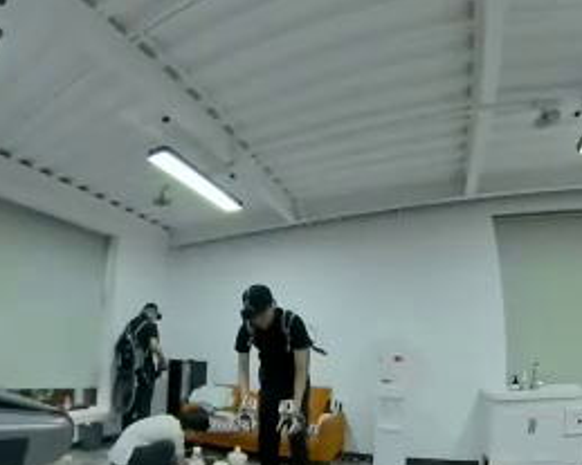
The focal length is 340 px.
Let me check the distance from point (34, 272) to point (353, 239). In feet, please.
Looks like 11.4 feet.

I'd like the distance from the camera to point (508, 232). In feet, please.
Maybe 11.2 feet.

Which is farther from the spot the photo was taken from, point (389, 189) or point (347, 457)?
Point (389, 189) sits farther back.

Distance, point (508, 232) to point (389, 189), in feet?
I'd say 4.3 feet.

Please tell me the depth of point (34, 272) as seen from the camera. In feet, please.
Maybe 9.5 feet.

Estimate the distance between the camera and point (57, 293). In feet, please.
Point (57, 293) sits about 10.1 feet away.

